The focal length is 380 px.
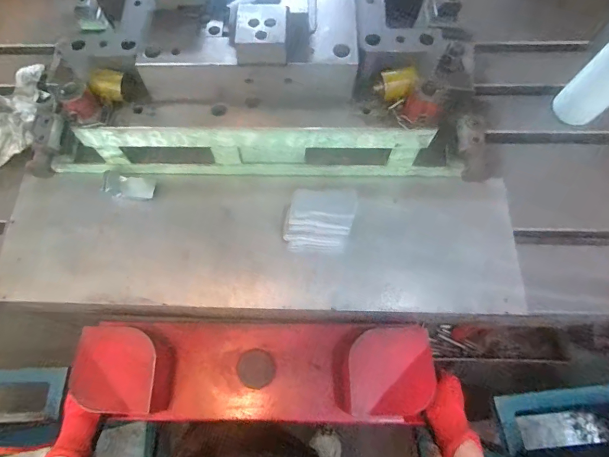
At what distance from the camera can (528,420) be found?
1.322 meters

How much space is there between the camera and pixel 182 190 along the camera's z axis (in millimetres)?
614

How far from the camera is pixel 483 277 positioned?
57.9cm

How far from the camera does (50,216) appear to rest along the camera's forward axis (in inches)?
23.06

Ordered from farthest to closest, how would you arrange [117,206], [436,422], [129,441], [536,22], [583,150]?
[129,441], [536,22], [583,150], [117,206], [436,422]

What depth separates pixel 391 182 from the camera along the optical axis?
62.4 cm

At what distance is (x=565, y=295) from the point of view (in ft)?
2.064

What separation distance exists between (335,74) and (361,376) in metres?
0.419

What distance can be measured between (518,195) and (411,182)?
0.659 ft

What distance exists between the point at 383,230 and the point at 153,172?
388 mm

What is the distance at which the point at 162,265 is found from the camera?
1.946 ft

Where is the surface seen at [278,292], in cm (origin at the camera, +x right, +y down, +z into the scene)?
(-3.9, 9.5, 56.8)

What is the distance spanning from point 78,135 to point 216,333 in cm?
37.2

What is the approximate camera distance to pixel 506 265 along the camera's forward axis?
0.585m

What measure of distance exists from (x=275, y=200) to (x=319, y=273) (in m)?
0.132

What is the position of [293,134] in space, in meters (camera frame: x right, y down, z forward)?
(-0.017, -0.133, 0.541)

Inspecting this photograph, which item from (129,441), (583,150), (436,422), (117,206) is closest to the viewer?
(436,422)

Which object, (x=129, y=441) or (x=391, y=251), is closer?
(x=391, y=251)

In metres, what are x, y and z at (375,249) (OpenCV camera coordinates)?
(0.108, 0.031, 0.598)

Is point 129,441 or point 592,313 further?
point 129,441

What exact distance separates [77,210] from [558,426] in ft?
4.912

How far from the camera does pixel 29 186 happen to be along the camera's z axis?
1.985 feet

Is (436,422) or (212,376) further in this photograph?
(212,376)
